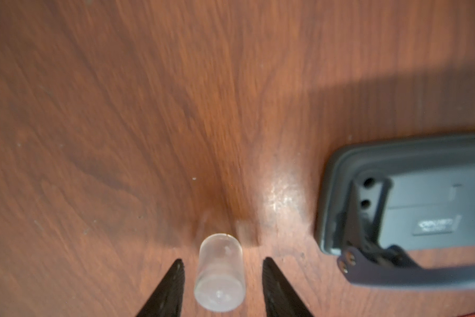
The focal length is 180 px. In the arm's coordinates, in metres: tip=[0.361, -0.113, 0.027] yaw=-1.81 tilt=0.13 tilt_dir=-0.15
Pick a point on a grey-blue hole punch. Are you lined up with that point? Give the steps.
Grey-blue hole punch: pixel (414, 213)
Spot straight below the gripper: (225, 264)
Error right in the picture ~ 0.098 m
Error up in the picture ~ 0.026 m
Picture right, in the arm's axes = (cos(yaw), sin(yaw)) = (cos(-1.81), sin(-1.81)) = (-0.237, -0.972)
Picture up, in the arm's axes = (-sin(yaw), cos(yaw)) = (0.972, -0.237)
Move = error right * picture right + error up * picture up = 0.098 * (-0.237, -0.972) + 0.026 * (0.972, -0.237) = (0.002, -0.101) m
Goal = tip + move = (0.361, -0.113) + (0.002, -0.101) = (0.363, -0.214) m
Length of the move = sqrt(0.002**2 + (-0.101)**2) = 0.101 m
Lined up (within 0.02 m)? 0.101 >= 0.02, so no
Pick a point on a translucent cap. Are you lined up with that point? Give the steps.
Translucent cap: pixel (219, 274)
Spot straight below the gripper: (225, 264)
Error right in the picture ~ -0.002 m
Error up in the picture ~ 0.006 m (as if seen from straight overhead; perspective puts the point's pixel below the landing spot)
Picture right, in the arm's axes = (cos(yaw), sin(yaw)) = (cos(-1.81), sin(-1.81)) = (-0.237, -0.972)
Picture up, in the arm's axes = (-sin(yaw), cos(yaw)) = (0.972, -0.237)
Move = error right * picture right + error up * picture up = -0.002 * (-0.237, -0.972) + 0.006 * (0.972, -0.237) = (0.006, 0.001) m
Goal = tip + move = (0.361, -0.113) + (0.006, 0.001) = (0.367, -0.112) m
Length of the move = sqrt(0.006**2 + 0.001**2) = 0.006 m
Lined up (within 0.02 m)? 0.006 < 0.02, so yes
